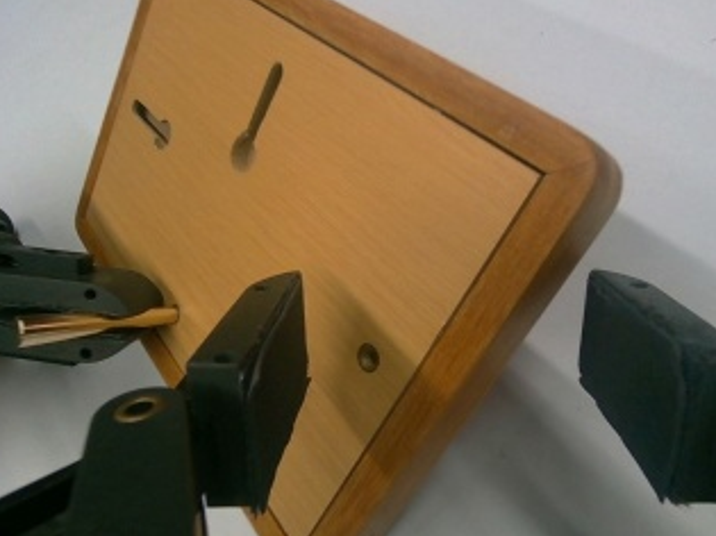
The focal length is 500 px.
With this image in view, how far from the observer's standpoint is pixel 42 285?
0.486ft

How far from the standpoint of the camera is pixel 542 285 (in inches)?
3.61

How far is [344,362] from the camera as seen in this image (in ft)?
0.385

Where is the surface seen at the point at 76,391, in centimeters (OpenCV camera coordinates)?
(-10.7, 4.7, 19.7)

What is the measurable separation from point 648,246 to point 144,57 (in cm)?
18.1

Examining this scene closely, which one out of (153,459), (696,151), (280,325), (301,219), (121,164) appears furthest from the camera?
(121,164)

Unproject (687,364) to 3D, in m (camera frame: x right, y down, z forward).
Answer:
(0.045, 0.013, 0.064)

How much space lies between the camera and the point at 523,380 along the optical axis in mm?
143

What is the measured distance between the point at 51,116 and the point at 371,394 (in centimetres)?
27.1

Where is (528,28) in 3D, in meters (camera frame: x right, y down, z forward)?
(0.072, -0.102, 0.203)

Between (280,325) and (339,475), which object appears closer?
(280,325)

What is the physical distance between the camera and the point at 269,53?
0.446 feet

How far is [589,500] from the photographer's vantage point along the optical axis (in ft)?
0.407

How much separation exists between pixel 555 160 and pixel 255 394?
64 mm

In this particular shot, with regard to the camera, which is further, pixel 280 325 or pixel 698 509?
pixel 698 509

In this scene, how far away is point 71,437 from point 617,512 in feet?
0.600

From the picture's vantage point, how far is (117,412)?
0.065 meters

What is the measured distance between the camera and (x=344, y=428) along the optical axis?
11.7 centimetres

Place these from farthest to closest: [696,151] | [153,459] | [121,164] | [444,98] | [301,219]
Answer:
[121,164] > [696,151] > [301,219] > [444,98] > [153,459]

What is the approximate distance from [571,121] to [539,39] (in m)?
0.046

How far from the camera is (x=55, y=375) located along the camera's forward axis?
20.4 centimetres

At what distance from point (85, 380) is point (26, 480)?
1.48 inches

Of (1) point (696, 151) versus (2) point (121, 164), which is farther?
(2) point (121, 164)
